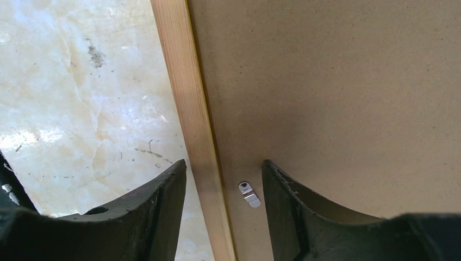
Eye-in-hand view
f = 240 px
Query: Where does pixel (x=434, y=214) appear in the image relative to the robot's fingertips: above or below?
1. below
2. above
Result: 1.
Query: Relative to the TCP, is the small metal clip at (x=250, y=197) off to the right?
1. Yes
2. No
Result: 1.
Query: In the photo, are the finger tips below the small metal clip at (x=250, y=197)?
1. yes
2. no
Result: 2.
